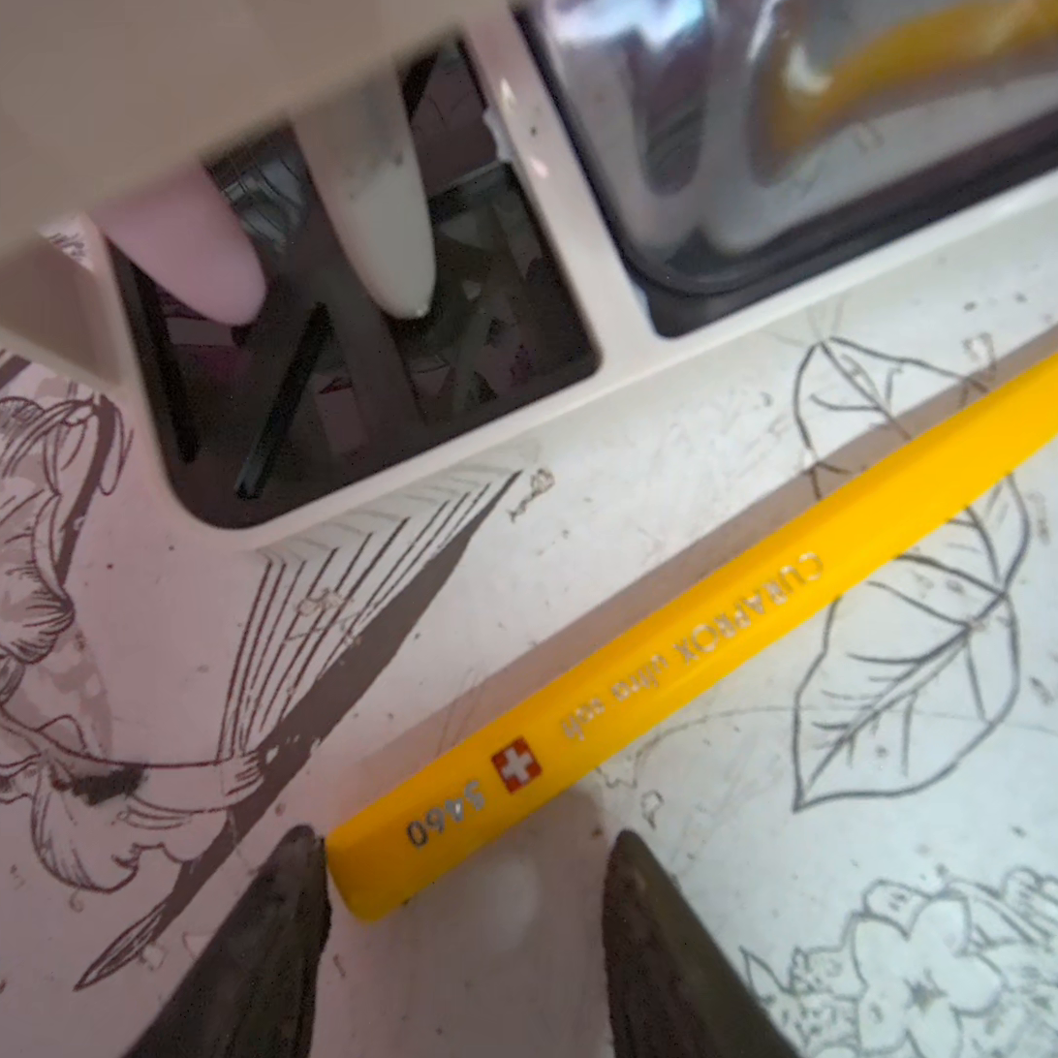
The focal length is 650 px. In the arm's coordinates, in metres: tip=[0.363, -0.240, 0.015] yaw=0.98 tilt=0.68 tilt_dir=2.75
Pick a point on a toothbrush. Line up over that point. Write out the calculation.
Toothbrush: pixel (597, 698)
Spot straight below the gripper: (467, 866)
Error right in the image ≈ 0.019 m
Error up in the image ≈ 0.024 m
Image right, in the arm's axes = (cos(yaw), sin(yaw)) = (cos(0.98), sin(0.98)) = (0.557, 0.830)
Image up, in the arm's axes = (-sin(yaw), cos(yaw)) = (-0.830, 0.557)
Move = error right × image right + error up × image up = 0.019 × (0.557, 0.830) + 0.024 × (-0.830, 0.557) = (-0.009, 0.029) m
New position = tip + move = (0.363, -0.240) + (-0.009, 0.029) = (0.354, -0.211) m
Length of the move = √((-0.009)² + 0.029²) = 0.030 m
Lined up before the move (within 0.02 m)? 0.030 ≥ 0.02, so no
